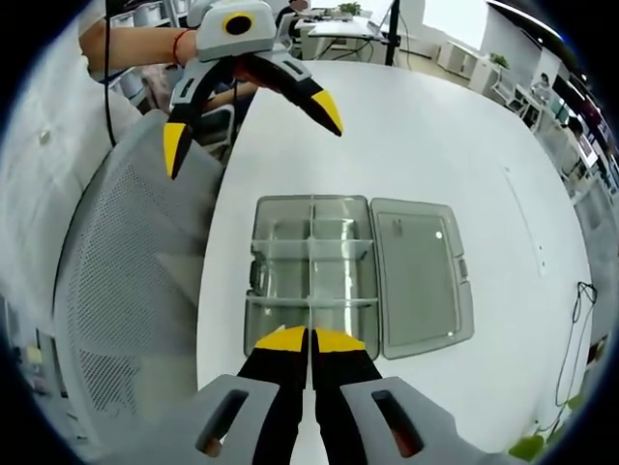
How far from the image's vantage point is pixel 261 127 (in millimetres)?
331

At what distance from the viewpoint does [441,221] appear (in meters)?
0.21

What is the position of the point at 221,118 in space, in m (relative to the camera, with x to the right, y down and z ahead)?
(-0.401, -0.537, 0.755)

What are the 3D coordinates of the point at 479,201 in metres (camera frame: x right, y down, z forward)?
(0.282, -0.060, 0.252)

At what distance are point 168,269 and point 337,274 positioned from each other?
0.21 m

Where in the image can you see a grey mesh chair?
(135, 291)

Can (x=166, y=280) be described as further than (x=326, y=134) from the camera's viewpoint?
No

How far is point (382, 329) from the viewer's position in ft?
0.51

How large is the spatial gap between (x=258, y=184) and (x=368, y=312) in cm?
21.4

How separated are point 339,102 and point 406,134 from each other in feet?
0.51

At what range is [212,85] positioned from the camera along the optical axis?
0.497ft

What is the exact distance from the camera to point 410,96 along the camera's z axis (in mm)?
384

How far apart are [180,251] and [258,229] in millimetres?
131

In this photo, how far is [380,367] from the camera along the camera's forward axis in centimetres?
17.4

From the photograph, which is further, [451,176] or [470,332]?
[451,176]

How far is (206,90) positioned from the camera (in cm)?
14.6

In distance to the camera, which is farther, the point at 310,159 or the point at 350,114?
the point at 350,114

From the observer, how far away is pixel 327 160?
287 mm
